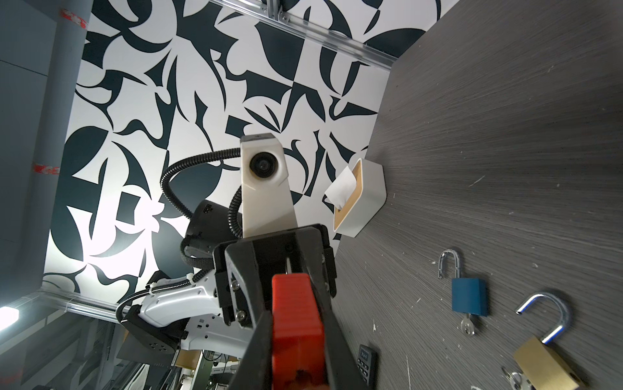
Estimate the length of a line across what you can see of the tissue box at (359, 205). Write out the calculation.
Real span ~ 19.5 cm
Edge pixels: (345, 235), (379, 164)
Apparent span = sqrt((379 - 345)**2 + (235 - 164)**2) = 79 px
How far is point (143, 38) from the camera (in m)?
0.680
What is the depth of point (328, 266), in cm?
19.2
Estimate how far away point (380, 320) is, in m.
0.397
